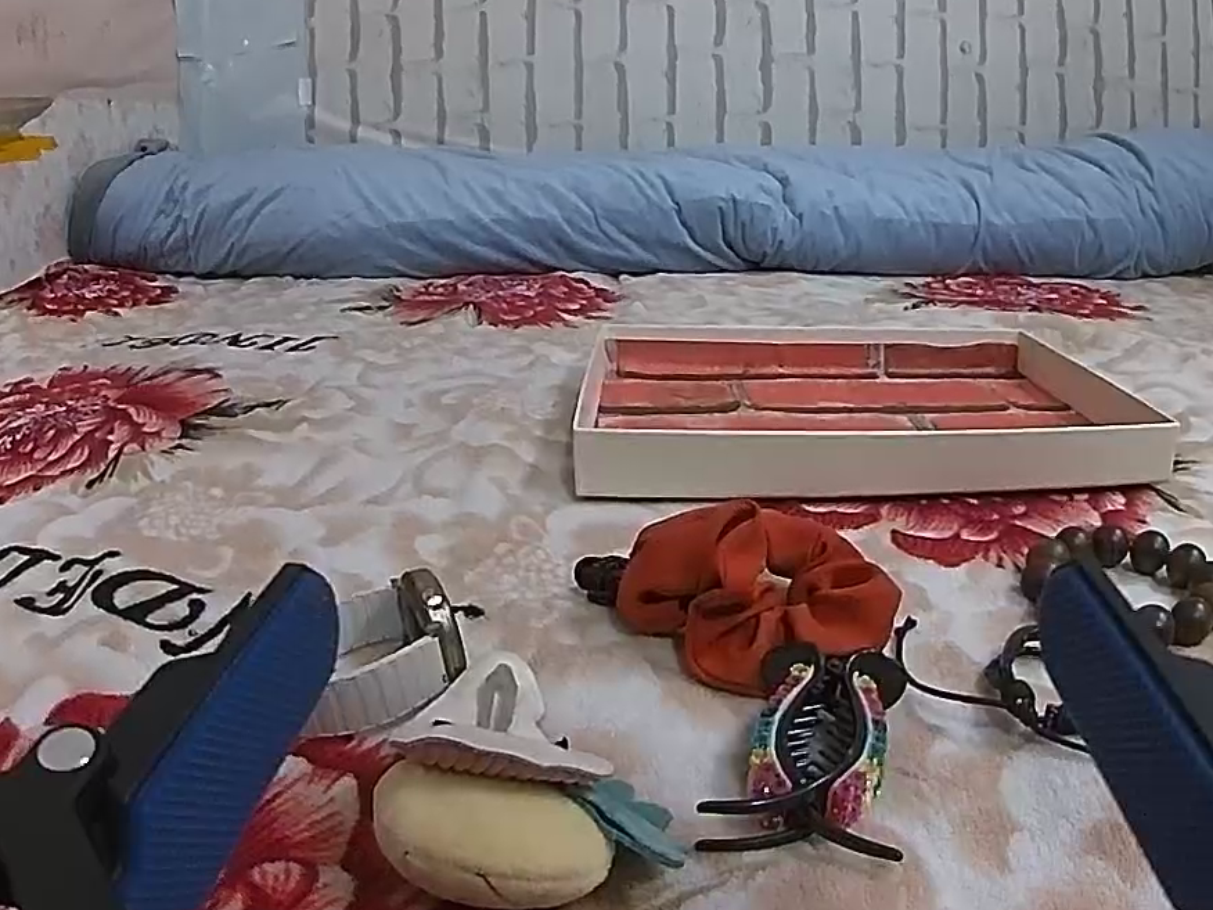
If the arm swaps the places of the white-strapped watch @ 403,614 and the orange scrunchie @ 734,576, which way does the orange scrunchie @ 734,576 travel in the image, left or right? left
An arrow in the image starts at the white-strapped watch @ 403,614 and ends at the orange scrunchie @ 734,576. Ignoring vertical movement, which way does it point, right or left? right
